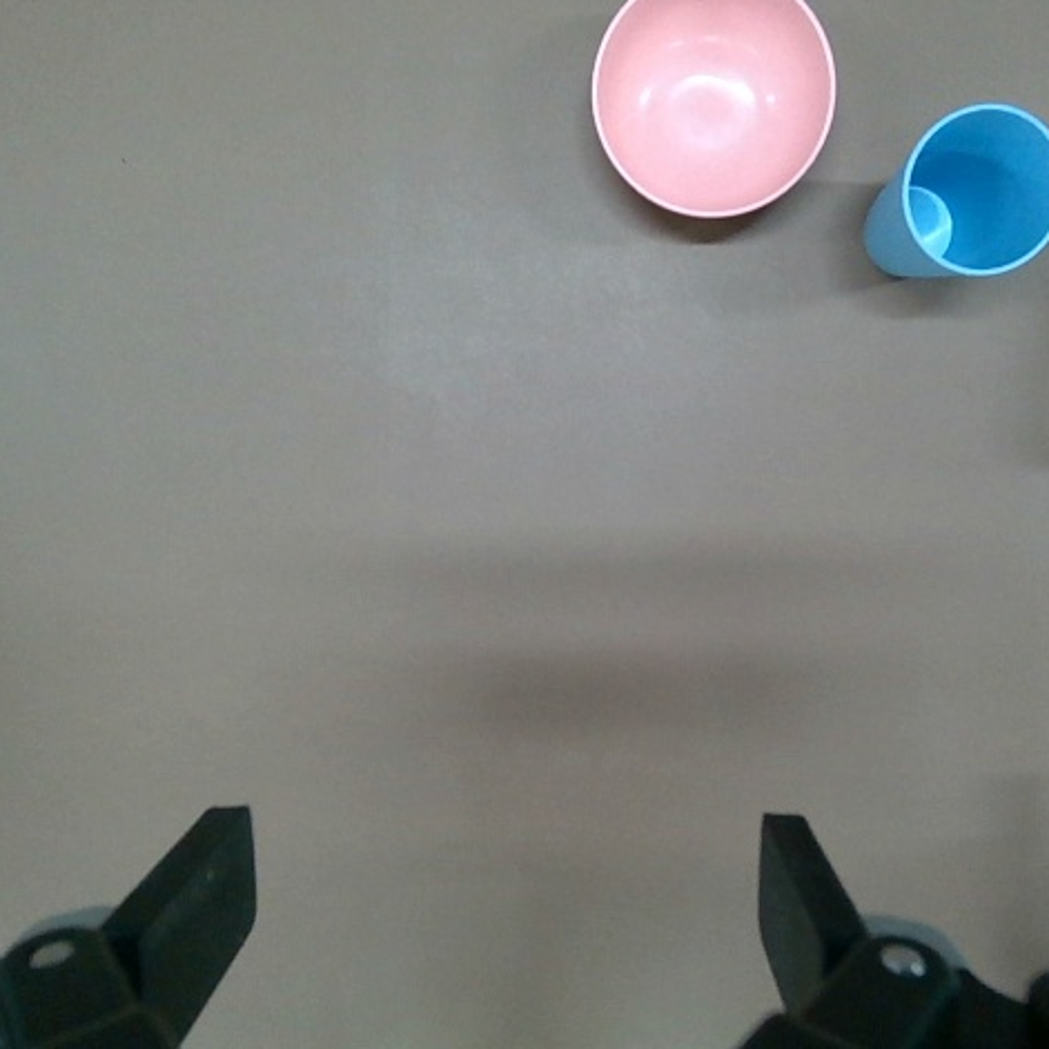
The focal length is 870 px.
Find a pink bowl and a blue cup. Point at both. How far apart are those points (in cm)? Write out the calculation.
Pink bowl: at (713, 94), depth ≈ 51.2 cm
Blue cup: at (965, 192), depth ≈ 50.2 cm
Difference across the image ≈ 15.9 cm
Depth difference = 51.2 - 50.2 = 1.0 cm
Straight-line distance = √(difference across the image² + depth difference²) = √(15.9² + 1.0²) = 15.9 cm
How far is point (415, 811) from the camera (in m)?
0.59
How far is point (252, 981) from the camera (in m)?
0.61
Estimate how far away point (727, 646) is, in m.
0.57
